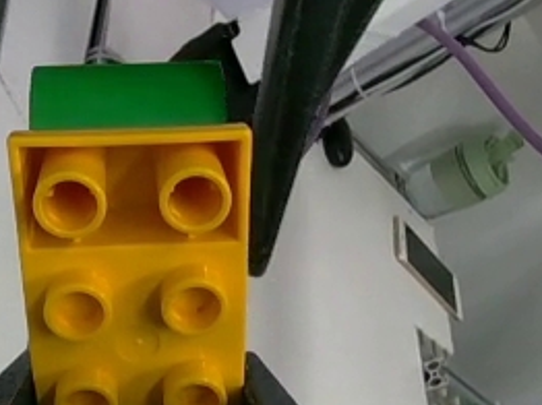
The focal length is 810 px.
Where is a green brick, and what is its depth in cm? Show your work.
Location: (135, 96)
Endpoints: (31, 98), (223, 93)
Size in the image = √((223 - 31)² + (98 - 93)²) = 192 px
Physical size ≈ 3.0 cm
Depth = focal length · physical size / size in the image = 810 · 3.0 / 192 = 12.7 cm
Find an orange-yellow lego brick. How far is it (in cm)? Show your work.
Location: (131, 215)
Endpoints: (27, 321), (244, 314)
Size in the image = √((244 - 27)² + (321 - 314)²) = 217 px
Physical size ≈ 3.1 cm
Depth = focal length · physical size / size in the image = 810 · 3.1 / 217 = 11.6 cm
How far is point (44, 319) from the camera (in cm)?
11.4
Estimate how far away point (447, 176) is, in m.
1.084
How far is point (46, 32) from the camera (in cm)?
63.4
